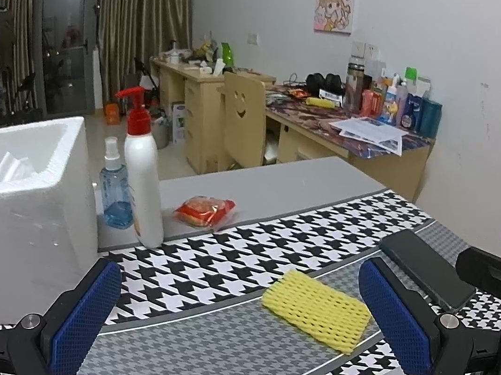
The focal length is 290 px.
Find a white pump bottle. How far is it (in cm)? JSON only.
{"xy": [142, 173], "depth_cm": 30.6}
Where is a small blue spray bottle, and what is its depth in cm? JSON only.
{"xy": [116, 187], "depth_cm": 36.2}
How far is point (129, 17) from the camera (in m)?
3.003
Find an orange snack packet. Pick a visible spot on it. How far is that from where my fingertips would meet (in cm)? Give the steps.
Where the fingertips would meet: pixel (238, 250), depth ≈ 13.1 cm
Orange snack packet: pixel (204, 211), depth ≈ 40.3 cm
Ahead = object depth − fingertip depth = 40.3 − 13.1 = 27.2 cm
Right of the fingertips ≈ -4.8 cm
Down from the fingertips ≈ 1.5 cm
Distance = √(ahead² + right² + down²) = √(27.2² + (-4.8)² + 1.5²) = 27.7 cm
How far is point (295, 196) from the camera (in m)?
0.501
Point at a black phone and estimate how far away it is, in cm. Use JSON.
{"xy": [426, 274], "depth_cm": 30.9}
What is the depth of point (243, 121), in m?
1.231
